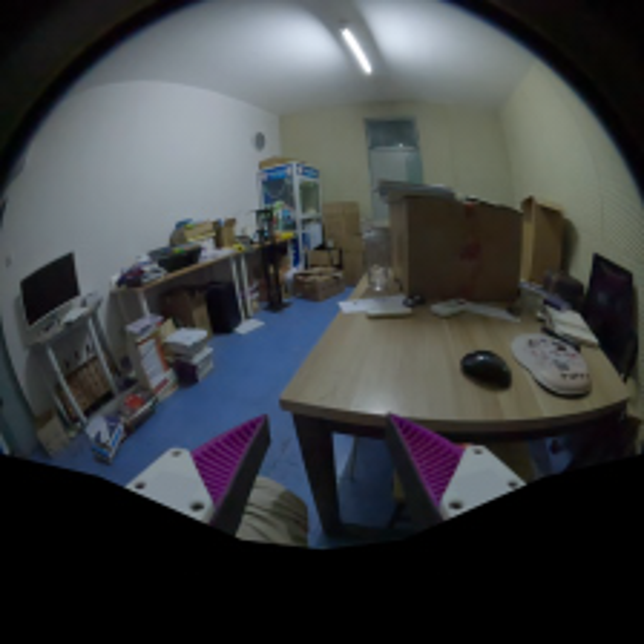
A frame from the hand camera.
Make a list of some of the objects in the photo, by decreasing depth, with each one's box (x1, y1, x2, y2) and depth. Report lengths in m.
large cardboard box: [342, 250, 365, 288], 3.483 m
large cardboard box: [322, 201, 359, 247], 3.357 m
blue white display cabinet: [259, 161, 322, 267], 3.216 m
large cardboard box: [293, 267, 345, 302], 2.903 m
black computer tower: [204, 282, 242, 334], 2.222 m
large cardboard box: [161, 288, 213, 336], 1.971 m
stack of books: [164, 328, 213, 382], 1.520 m
white paper sheet: [339, 296, 405, 313], 0.721 m
large cardboard box: [391, 196, 523, 302], 0.663 m
white paper sheet: [466, 302, 520, 322], 0.637 m
black computer mouse: [460, 351, 512, 388], 0.353 m

